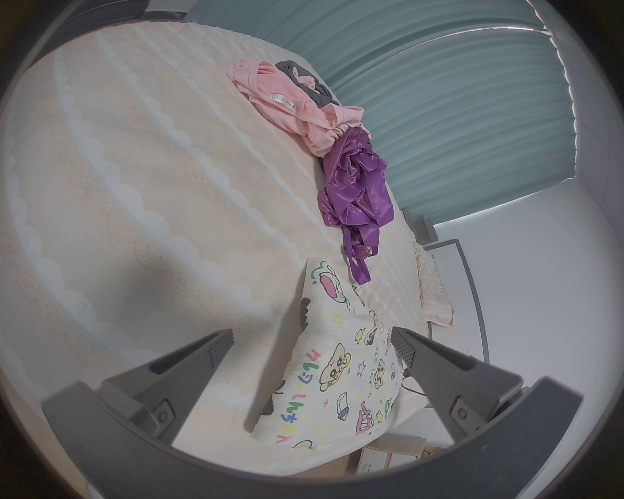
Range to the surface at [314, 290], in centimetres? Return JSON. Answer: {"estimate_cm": 16.9}
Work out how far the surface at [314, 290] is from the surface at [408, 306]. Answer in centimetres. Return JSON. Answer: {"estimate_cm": 64.5}
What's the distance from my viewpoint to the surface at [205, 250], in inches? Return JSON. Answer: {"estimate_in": 4.7}
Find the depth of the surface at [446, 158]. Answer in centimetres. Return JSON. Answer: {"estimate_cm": 111.9}
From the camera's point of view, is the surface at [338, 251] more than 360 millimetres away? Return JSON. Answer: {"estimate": false}
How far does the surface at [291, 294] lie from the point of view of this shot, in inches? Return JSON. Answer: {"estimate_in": 7.0}
